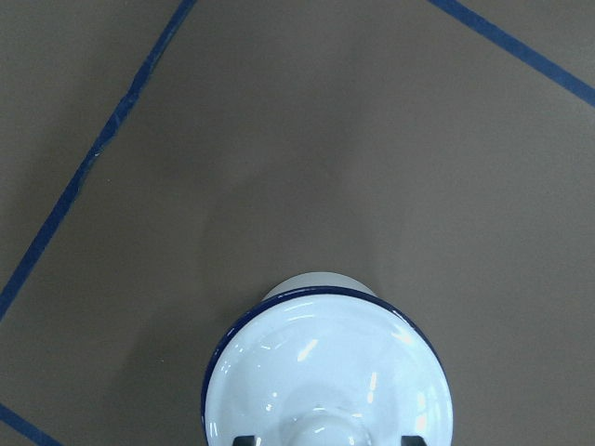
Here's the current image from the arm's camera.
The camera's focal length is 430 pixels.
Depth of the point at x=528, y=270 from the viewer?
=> 28.0 cm
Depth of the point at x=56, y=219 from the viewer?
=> 28.9 cm
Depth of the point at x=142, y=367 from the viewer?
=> 29.0 cm
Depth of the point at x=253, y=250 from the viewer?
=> 28.6 cm
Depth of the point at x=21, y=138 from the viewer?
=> 28.9 cm
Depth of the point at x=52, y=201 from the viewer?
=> 28.9 cm
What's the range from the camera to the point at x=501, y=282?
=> 28.1 cm
